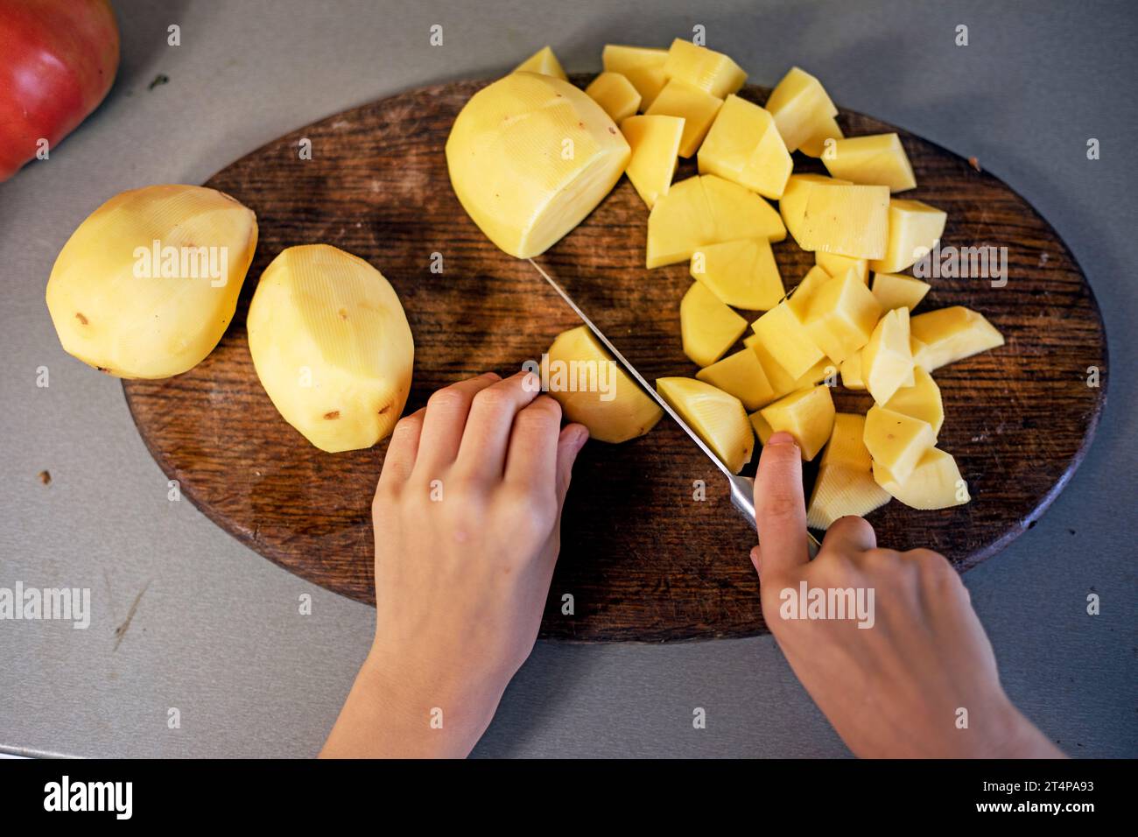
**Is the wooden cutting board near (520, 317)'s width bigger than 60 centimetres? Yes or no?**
No.

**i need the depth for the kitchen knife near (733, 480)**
41.5 centimetres.

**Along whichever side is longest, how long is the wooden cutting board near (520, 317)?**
40.5 centimetres.

